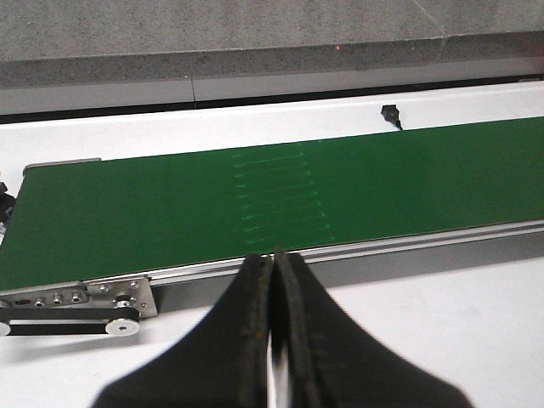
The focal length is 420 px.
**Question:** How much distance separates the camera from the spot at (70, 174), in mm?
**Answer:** around 432 millimeters

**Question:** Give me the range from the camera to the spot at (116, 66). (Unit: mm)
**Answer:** around 563 millimeters

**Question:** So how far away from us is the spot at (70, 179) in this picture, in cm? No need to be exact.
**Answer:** around 43 centimeters

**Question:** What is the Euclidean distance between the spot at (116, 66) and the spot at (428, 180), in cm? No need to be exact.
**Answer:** around 42 centimeters

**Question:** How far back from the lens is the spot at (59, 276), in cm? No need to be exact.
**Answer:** around 35 centimeters

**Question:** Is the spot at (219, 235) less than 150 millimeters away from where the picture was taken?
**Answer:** no

